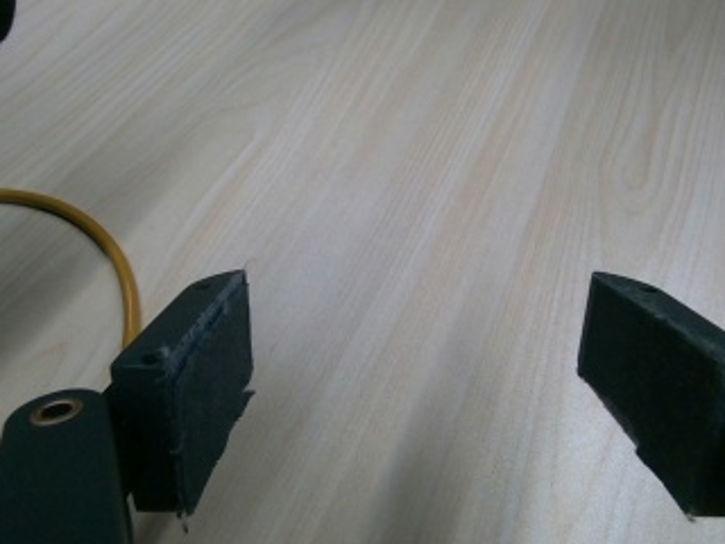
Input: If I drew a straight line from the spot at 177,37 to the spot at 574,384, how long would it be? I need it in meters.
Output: About 0.255 m.
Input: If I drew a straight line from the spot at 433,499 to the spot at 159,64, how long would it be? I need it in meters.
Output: About 0.238 m.
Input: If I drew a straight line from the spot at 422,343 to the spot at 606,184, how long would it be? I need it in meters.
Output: About 0.107 m.
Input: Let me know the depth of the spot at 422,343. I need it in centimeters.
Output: It's about 16.7 cm away.
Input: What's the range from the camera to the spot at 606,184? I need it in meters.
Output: I'd estimate 0.202 m.
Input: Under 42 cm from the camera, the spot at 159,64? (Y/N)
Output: Y
